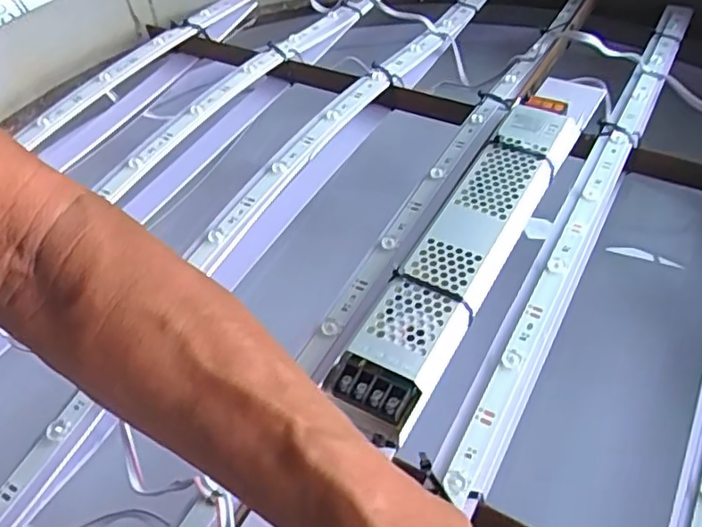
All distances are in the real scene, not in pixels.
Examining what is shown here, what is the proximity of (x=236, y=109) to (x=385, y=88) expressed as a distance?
18.5 cm

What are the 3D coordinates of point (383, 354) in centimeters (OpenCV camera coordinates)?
(1.8, 5.0, 34.3)

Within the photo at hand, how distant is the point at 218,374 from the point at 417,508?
0.297ft

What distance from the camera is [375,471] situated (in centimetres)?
23.1

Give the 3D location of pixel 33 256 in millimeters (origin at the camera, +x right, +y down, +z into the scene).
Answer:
(-135, -3, 268)

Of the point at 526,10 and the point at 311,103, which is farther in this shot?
the point at 526,10

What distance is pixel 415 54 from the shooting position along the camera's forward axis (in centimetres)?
62.2

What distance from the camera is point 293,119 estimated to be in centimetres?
65.7

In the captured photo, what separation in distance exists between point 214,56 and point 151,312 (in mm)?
481

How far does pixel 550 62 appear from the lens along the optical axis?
0.591 meters

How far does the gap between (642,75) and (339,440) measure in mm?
493

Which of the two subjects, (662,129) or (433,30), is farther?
(433,30)

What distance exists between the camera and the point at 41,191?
26.2 cm

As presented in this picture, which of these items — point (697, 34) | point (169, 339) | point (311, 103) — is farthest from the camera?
point (697, 34)

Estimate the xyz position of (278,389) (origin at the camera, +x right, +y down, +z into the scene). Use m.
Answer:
(-0.028, 0.049, 0.243)

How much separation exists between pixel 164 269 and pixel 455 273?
17.9 centimetres

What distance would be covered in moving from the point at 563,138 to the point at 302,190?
202 millimetres

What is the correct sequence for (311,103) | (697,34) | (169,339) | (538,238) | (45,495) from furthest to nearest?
(697,34) > (311,103) > (538,238) > (45,495) > (169,339)

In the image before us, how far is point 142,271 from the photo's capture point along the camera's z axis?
26.7 cm

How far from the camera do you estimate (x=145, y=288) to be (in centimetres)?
26.0

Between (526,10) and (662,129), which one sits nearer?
(662,129)

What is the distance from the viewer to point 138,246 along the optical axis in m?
0.275

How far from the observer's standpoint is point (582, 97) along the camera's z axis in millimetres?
528
